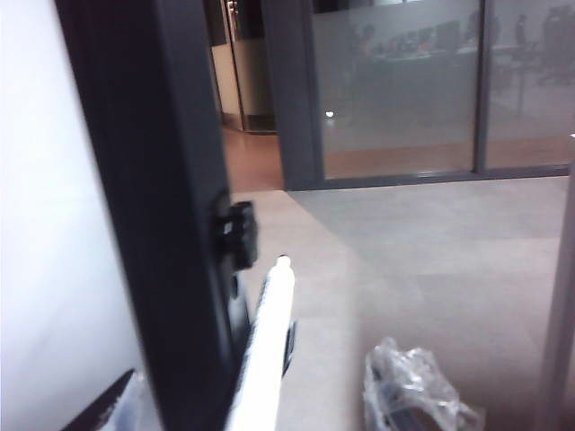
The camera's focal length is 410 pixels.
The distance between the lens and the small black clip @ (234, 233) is 0.13 m.
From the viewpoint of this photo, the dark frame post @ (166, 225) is 0.12 m away.
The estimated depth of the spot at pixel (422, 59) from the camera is 2.65 m.
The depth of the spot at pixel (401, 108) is 2.77 m.
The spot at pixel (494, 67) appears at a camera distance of 2.62 m.
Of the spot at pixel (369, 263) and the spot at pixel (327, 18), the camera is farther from the spot at pixel (327, 18).
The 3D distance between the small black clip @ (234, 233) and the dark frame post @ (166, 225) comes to 0.02 m.
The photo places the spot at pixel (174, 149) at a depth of 0.11 m.
